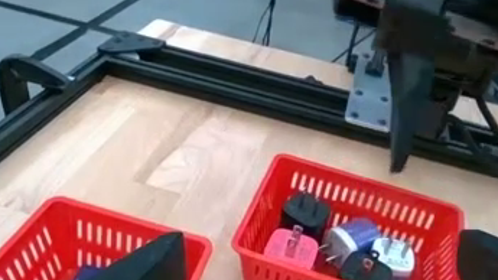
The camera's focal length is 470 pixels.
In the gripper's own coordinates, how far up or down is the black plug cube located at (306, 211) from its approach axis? down: 10.3 cm
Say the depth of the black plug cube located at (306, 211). 36.5 cm
